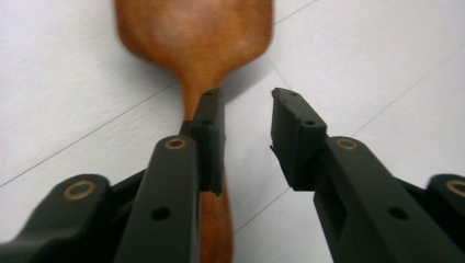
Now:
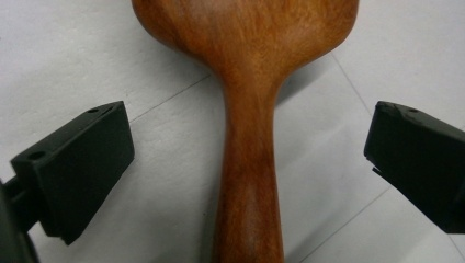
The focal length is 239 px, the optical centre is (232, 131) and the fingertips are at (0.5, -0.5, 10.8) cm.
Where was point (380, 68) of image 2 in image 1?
[308, 71]
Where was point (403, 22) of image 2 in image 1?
[326, 37]
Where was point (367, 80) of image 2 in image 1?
[299, 81]
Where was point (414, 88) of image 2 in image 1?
[336, 86]
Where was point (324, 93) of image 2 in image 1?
[265, 92]
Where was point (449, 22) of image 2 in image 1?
[361, 37]
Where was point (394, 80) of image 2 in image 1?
[320, 80]
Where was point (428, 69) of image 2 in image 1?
[347, 72]
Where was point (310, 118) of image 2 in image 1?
[255, 111]
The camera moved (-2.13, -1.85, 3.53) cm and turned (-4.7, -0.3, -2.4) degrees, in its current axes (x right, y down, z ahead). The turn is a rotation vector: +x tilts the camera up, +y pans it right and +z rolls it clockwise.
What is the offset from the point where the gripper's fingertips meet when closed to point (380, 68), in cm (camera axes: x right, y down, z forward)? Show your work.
In image 1: (308, 71)
Lens distortion: small
Without the rotation = (308, 71) rotated by (4.7, 0.3, 2.4) degrees = (314, 53)
Shift in x = 314 − 380 = -66 px
Pixels from centre = 314 − 232 = 82 px
Depth = (focal length × move right − pixels from centre × move ahead) / shift = (239 × (-2.13) − 82 × 3.53) / (-66) = (-509.07 − 289.46) / (-66) = -798.53 / (-66) = 12.1 cm
Right of the camera = (x − centre x) × depth / focal length = (380 − 232) × 12.1 / 239 = 7.5 cm
Down from the camera = (y − centre y) × depth / focal length = (68 − 131) × 12.1 / 239 = -3.2 cm
Offset = (right, down, depth) − fingertips = (7.5, -3.2, 12.1) − (0.5, -0.5, 10.8) = (7.0, -2.7, 1.3) cm
Between the fingers? no
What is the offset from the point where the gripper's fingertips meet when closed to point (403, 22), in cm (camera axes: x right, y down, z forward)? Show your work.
In image 1: (326, 37)
Lens distortion: small
Without the rotation = (326, 37) rotated by (4.7, 0.3, 2.4) degrees = (335, 18)
Shift in x = 335 − 403 = -68 px
Pixels from centre = 335 − 232 = 103 px
Depth = (focal length × move right − pixels from centre × move ahead) / shift = (239 × (-2.13) − 103 × 3.53) / (-68) = (-509.07 − 363.59) / (-68) = -872.66 / (-68) = 12.8 cm
Right of the camera = (x − centre x) × depth / focal length = (403 − 232) × 12.8 / 239 = 9.2 cm
Down from the camera = (y − centre y) × depth / focal length = (22 − 131) × 12.8 / 239 = -5.8 cm
Offset = (right, down, depth) − fingertips = (9.2, -5.8, 12.8) − (0.5, -0.5, 10.8) = (8.7, -5.3, 2.0) cm
Between the fingers? no
